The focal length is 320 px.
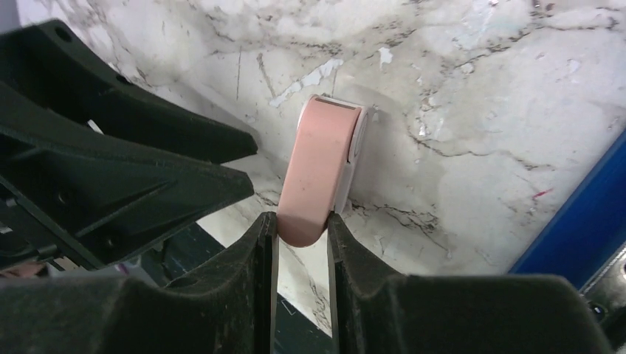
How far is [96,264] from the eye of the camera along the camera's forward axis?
0.149 meters

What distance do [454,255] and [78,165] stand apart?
172 mm

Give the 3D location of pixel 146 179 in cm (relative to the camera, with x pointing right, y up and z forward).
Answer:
(-7.7, 0.0, 14.6)

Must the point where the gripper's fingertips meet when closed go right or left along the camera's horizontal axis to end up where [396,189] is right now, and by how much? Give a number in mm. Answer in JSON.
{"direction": "right", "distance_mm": 45}

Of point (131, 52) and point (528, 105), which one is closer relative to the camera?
point (528, 105)

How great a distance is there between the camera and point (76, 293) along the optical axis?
33mm

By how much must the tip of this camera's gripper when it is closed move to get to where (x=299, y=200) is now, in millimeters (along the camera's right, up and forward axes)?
(-1, 10, -13)

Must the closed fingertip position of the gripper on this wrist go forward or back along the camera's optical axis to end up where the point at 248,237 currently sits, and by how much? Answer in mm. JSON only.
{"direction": "back", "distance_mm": 40}

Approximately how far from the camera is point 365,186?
166mm

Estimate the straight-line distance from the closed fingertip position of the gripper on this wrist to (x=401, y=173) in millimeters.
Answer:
51

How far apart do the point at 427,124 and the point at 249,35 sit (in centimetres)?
11.4

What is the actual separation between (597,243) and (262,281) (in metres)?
0.113

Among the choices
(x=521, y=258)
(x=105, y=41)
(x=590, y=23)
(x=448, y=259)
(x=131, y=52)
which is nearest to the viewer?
(x=590, y=23)

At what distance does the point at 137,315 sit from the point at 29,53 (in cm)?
17.9

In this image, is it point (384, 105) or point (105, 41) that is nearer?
point (384, 105)

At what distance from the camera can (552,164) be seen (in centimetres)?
11.7

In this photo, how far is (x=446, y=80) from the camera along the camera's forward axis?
13.0 centimetres

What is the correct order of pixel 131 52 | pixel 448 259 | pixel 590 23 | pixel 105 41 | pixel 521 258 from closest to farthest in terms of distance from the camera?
pixel 590 23 → pixel 521 258 → pixel 448 259 → pixel 131 52 → pixel 105 41

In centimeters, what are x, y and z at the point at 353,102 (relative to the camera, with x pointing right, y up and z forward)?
(1.9, 3.8, 15.7)

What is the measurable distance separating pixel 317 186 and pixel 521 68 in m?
0.087

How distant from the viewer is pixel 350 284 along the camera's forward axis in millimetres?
67

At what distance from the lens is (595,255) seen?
0.109 meters

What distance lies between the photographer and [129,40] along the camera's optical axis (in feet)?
0.856

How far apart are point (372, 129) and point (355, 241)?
2.75 inches

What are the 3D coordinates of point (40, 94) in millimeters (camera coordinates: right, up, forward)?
(-132, 41, 152)

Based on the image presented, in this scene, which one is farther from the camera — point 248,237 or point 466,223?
point 466,223

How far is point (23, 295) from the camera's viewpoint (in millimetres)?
33
